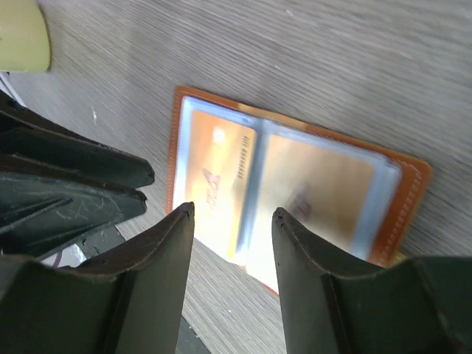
Q: Gust hitting the card holder at x=392, y=206 on its outward-facing side: would it move left or right in the photo?
A: left
Q: Moving sideways at a steady speed, the card holder at x=392, y=206 would exit the picture slowest by heading which way, left or right?
A: left
